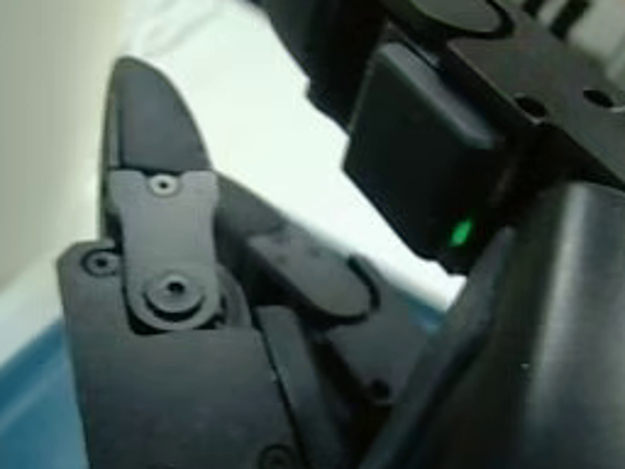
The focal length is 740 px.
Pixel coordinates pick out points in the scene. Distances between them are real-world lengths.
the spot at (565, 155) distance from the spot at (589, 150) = 0.3 cm.
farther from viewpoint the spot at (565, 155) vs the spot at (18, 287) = The spot at (18, 287).
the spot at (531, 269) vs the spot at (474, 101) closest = The spot at (531, 269).
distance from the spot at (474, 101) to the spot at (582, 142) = 1.4 cm.
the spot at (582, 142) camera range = 9.0 cm.
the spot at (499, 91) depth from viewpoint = 9.3 cm.
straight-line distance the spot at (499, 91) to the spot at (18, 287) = 21.0 cm.
